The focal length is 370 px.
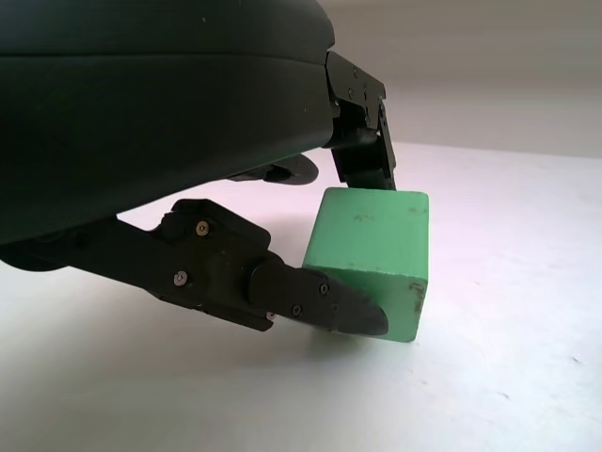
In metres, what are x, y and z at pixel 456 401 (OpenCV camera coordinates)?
(0.056, 0.064, 0.131)

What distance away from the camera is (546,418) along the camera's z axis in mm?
126

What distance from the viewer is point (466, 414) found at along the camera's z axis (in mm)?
127

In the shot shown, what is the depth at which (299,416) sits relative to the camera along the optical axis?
0.13 metres

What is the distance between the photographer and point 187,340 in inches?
6.47

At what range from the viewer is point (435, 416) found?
0.13m

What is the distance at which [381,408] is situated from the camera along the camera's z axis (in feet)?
0.43

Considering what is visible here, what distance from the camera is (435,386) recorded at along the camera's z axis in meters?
0.14

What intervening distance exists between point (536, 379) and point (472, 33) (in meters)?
0.34

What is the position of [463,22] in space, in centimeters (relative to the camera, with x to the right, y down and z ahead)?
(15.9, -19.5, 35.6)

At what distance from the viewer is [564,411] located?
5.04 inches

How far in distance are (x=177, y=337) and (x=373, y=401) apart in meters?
0.09

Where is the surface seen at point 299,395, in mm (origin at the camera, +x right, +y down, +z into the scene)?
(0, 65, 138)

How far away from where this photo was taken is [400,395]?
0.14 metres
